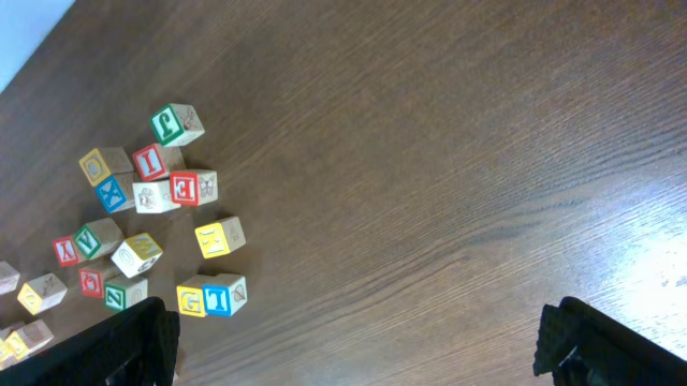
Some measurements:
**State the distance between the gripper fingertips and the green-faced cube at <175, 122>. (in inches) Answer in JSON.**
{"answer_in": 11}

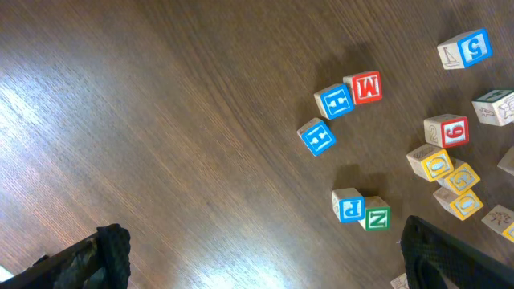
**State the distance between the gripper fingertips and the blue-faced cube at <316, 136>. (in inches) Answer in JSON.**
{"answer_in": 8}

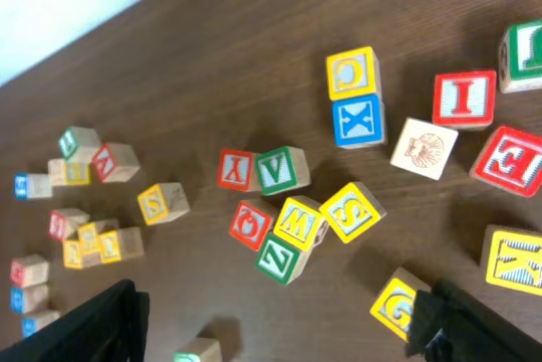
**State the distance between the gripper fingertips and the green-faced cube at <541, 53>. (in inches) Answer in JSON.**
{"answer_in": 8}

